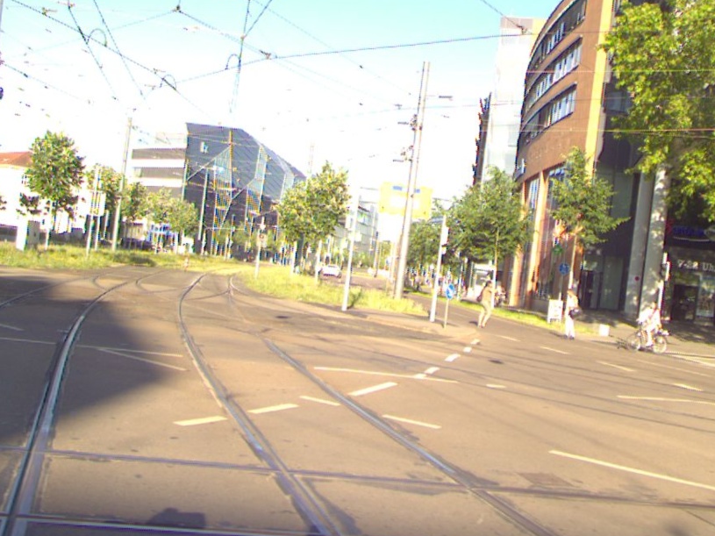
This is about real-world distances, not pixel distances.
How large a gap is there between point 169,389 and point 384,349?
796cm

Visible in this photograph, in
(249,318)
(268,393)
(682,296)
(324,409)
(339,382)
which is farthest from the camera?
(682,296)

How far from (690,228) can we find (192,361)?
51.7 metres

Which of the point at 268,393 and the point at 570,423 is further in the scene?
the point at 570,423

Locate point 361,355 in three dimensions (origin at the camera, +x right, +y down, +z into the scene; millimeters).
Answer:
(75, 1426, 14565)

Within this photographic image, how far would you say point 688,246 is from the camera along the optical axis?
2358 inches

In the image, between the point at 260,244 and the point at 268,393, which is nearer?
the point at 268,393

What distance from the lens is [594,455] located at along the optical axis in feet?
26.1

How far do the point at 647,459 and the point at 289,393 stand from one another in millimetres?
3702

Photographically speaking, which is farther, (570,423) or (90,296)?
(90,296)

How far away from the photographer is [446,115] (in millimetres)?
24114

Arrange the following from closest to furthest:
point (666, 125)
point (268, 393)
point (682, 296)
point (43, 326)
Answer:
point (268, 393) → point (43, 326) → point (666, 125) → point (682, 296)

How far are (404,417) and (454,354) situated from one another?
796 cm

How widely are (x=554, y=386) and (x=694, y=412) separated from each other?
2.07 metres

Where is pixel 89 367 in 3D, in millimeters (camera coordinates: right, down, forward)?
(-2952, 1052, 9464)

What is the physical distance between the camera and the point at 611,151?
2315 inches

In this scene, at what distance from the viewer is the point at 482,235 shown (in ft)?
170

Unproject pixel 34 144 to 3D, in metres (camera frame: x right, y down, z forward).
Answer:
(-15.82, -5.81, 42.26)

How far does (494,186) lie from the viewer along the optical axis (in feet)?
166

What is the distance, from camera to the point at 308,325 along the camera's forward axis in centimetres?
1955

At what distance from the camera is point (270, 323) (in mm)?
19111

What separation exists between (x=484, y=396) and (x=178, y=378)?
13.3 feet

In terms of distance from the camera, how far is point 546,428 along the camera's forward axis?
9254mm
